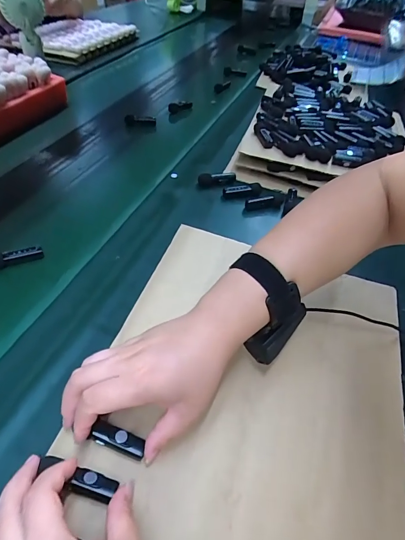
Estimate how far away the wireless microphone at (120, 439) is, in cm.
29.1
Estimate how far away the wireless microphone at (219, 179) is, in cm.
58.1
